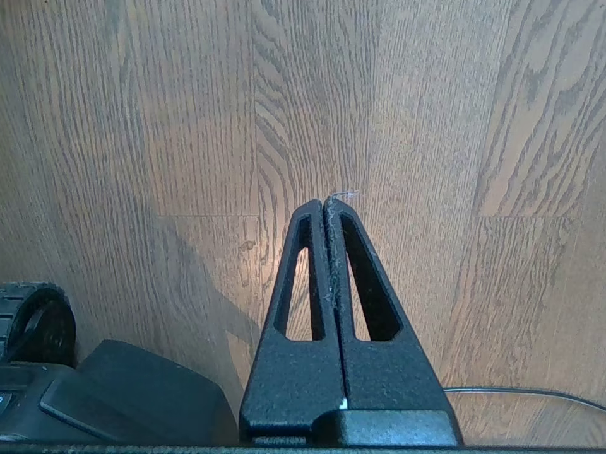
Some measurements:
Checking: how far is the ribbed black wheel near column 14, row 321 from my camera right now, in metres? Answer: 0.418m.
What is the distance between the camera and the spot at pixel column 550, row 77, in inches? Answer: Somewhere near 16.4in.
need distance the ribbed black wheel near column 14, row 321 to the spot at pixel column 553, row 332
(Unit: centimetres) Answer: Approximately 65.3cm.
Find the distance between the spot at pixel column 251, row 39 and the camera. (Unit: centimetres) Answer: It's 40.1cm away.
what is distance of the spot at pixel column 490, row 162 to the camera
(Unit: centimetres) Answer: Roughly 45.1cm.
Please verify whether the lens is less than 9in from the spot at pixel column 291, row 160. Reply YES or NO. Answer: NO
